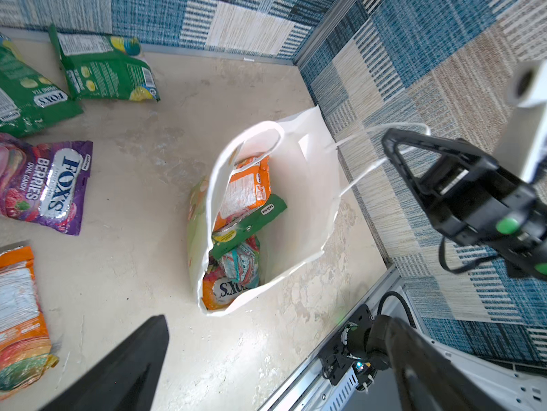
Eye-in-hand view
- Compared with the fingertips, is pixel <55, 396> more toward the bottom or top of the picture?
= bottom
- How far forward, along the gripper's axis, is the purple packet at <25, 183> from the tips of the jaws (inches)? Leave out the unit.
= 9
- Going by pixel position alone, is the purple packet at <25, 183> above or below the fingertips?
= above
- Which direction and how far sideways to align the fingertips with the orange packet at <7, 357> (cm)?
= left 30
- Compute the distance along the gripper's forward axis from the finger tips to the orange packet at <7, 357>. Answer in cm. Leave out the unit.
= 10
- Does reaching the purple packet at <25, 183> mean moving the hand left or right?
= left
